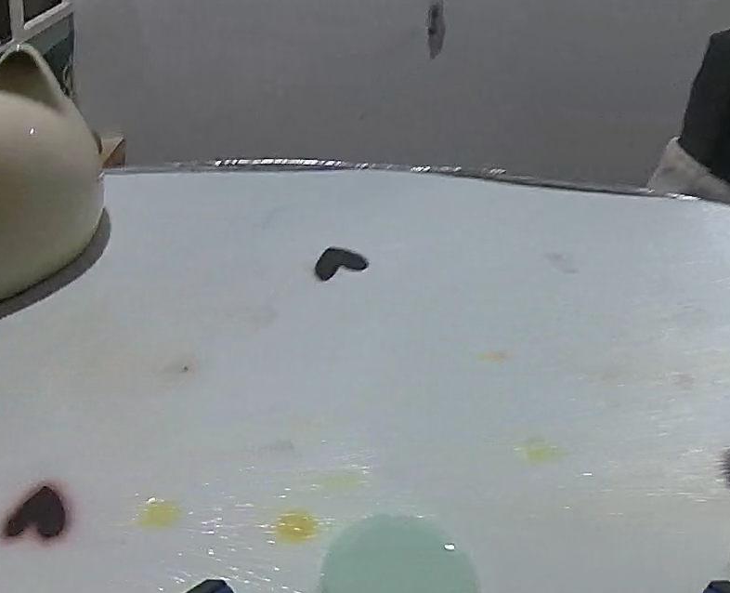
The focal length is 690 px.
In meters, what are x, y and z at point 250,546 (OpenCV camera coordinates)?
(-0.041, 0.084, 0.226)

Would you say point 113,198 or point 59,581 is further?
point 113,198

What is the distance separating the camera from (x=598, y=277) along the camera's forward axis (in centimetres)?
36.6

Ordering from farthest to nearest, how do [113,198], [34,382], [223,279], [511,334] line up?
1. [113,198]
2. [223,279]
3. [511,334]
4. [34,382]

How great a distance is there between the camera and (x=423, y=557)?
0.680ft

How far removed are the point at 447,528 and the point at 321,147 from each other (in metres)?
0.916

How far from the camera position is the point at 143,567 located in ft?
0.713

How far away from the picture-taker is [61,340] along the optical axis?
31.4 centimetres

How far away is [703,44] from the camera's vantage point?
36.80 inches

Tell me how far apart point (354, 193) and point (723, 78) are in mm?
382

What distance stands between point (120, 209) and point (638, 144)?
87.9cm

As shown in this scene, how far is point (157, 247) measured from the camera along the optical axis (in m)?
0.377

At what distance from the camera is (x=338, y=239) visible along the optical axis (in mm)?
385

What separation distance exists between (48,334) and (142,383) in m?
0.069

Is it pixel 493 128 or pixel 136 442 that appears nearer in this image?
pixel 136 442

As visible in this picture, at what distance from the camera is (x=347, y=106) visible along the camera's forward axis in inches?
41.18

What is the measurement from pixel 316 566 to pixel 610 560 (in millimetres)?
105

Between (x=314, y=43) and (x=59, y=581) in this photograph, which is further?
(x=314, y=43)

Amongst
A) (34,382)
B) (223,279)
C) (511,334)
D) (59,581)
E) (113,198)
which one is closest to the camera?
(59,581)

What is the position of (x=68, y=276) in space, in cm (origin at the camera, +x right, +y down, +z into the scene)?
(-16.2, -1.6, 35.6)

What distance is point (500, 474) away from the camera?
0.254m

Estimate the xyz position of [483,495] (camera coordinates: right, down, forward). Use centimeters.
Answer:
(4.3, 7.3, 24.6)

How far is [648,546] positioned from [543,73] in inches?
35.31
